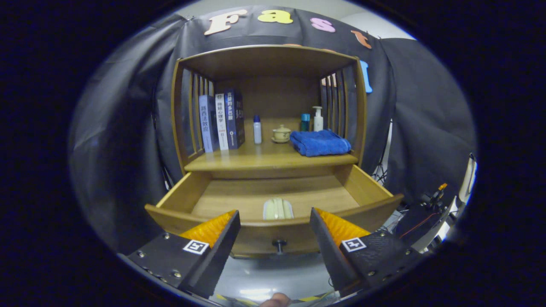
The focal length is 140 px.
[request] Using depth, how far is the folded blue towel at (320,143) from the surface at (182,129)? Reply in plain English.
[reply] I get 41.6cm.
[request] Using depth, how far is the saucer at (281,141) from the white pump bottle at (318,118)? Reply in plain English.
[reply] I get 21.5cm.
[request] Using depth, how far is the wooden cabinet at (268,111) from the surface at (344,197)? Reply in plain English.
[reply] I get 54.3cm.
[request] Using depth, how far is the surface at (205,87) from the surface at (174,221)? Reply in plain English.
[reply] I get 57.2cm.
